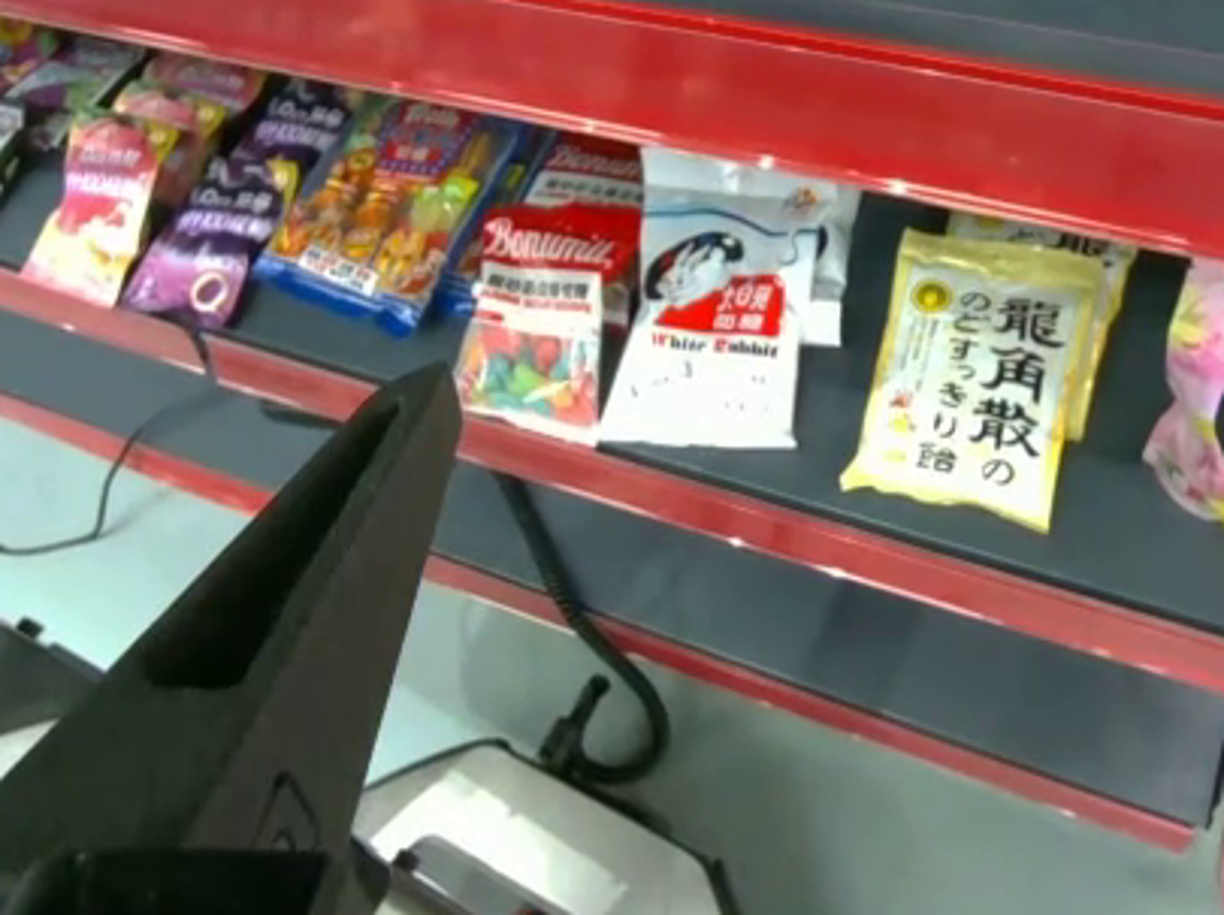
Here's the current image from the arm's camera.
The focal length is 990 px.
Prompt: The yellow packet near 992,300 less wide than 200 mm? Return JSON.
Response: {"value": true}

